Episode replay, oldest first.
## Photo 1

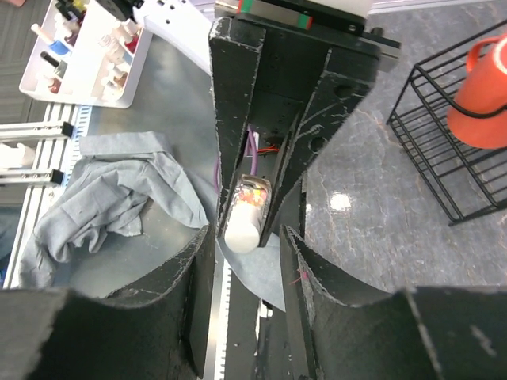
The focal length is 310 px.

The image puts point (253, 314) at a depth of 50.7 cm.
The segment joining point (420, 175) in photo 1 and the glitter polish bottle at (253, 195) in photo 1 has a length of 43.8 cm.
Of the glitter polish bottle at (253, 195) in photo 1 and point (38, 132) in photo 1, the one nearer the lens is the glitter polish bottle at (253, 195) in photo 1.
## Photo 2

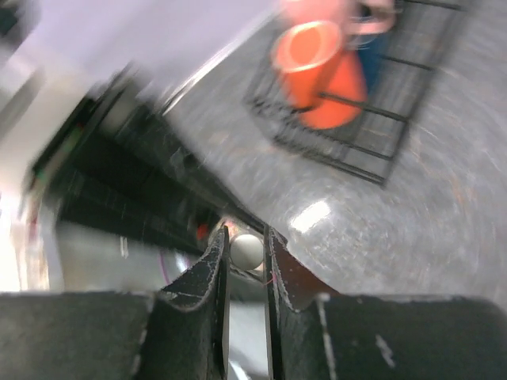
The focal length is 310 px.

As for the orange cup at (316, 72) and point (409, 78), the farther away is point (409, 78).
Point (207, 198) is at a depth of 17.6 cm.
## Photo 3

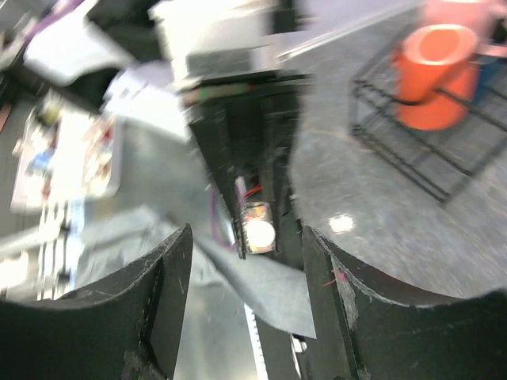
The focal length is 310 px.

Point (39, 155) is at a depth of 74.3 cm.
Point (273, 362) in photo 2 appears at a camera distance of 7.3 cm.
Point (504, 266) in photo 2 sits 41.2 cm from the camera.
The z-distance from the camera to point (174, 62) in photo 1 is 66.7 cm.
